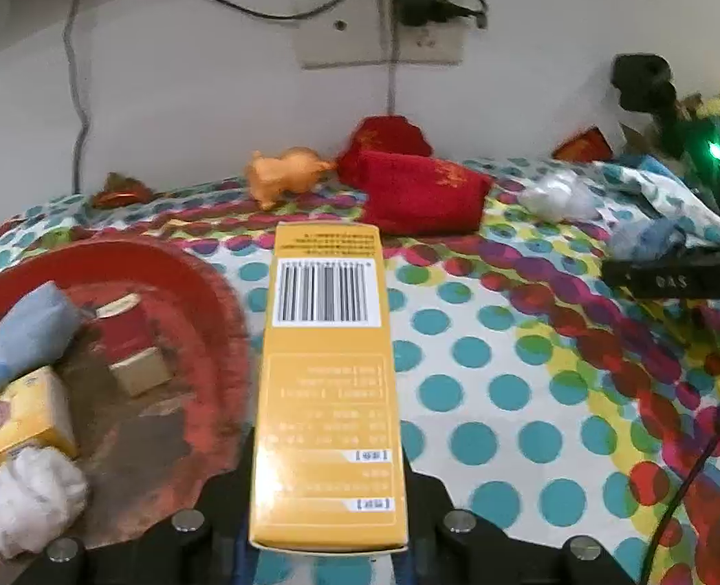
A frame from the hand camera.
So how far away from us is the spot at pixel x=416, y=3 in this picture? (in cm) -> It's about 32.6 centimeters away.
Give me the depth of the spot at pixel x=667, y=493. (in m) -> The spot at pixel x=667, y=493 sits about 0.156 meters away.
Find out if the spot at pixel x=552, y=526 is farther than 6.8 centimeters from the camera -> Yes.
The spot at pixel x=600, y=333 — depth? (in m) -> The spot at pixel x=600, y=333 sits about 0.247 meters away.
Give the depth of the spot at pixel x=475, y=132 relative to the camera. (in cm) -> 46.1 centimeters.
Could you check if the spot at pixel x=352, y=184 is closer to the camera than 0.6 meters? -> Yes.
